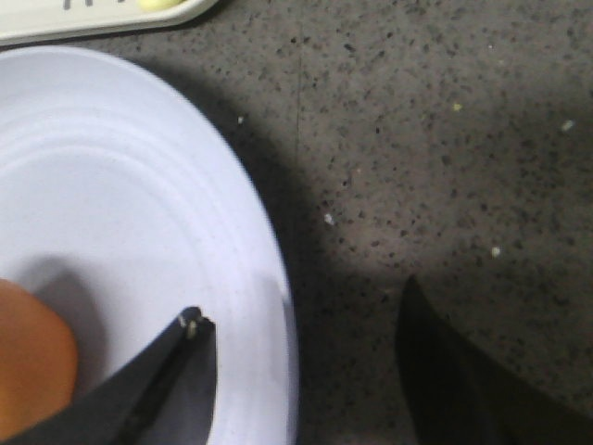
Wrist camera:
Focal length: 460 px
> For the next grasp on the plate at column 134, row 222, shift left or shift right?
From the hand's current position, the plate at column 134, row 222 is to the left.
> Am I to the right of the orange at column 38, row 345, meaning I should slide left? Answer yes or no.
yes
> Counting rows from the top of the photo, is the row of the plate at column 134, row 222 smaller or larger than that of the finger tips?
The row number is smaller for the plate at column 134, row 222.
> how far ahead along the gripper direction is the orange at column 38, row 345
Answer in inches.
Looking down the gripper's axis, the fingertips are behind the orange at column 38, row 345 by 1.1 inches.
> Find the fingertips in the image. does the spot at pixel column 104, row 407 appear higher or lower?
In the image, the spot at pixel column 104, row 407 appears lower than the fingertips.
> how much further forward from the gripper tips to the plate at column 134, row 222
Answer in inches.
Depth-wise, along the approach, the plate at column 134, row 222 lies in front of the fingers by 2.7 inches.
